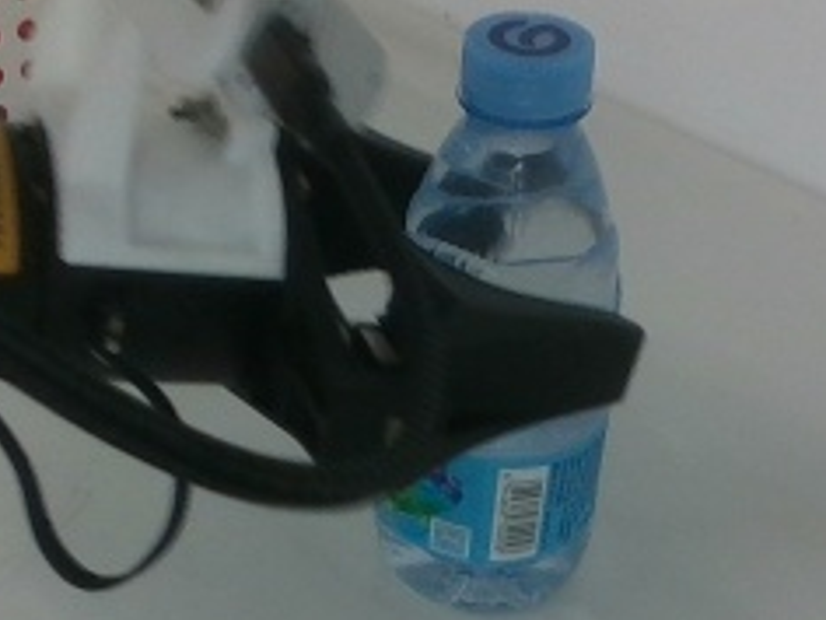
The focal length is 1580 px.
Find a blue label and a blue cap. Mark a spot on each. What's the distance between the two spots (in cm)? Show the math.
Blue label: pixel (491, 509), depth ~ 41.9 cm
Blue cap: pixel (530, 54), depth ~ 35.3 cm
Offset across the image ~ 10.2 cm
Depth offset = 41.9 - 35.3 = 6.6 cm
Straight-line distance = sqrt(offset across the image**2 + depth offset**2) = sqrt(10.2**2 + 6.6**2) = 12.1 cm
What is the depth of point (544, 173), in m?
0.36
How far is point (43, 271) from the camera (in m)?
0.32
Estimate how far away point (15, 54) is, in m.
0.61
